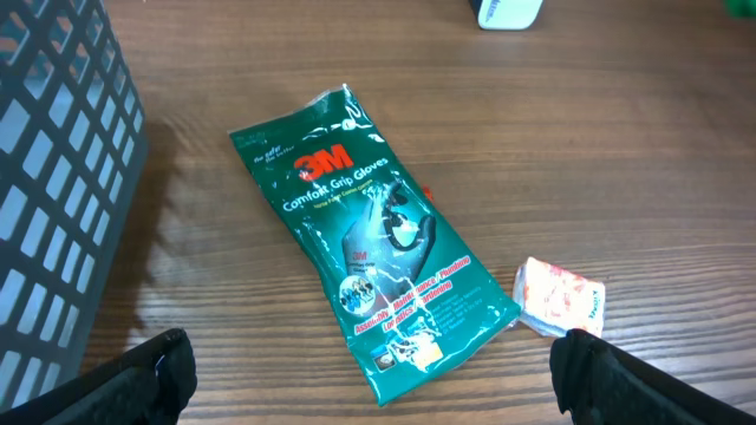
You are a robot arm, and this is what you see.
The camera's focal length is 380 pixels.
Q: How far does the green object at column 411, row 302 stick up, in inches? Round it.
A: roughly 1in
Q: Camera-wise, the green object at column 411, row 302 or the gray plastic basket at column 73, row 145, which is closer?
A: the gray plastic basket
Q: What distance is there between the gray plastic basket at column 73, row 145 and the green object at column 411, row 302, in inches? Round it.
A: roughly 10in
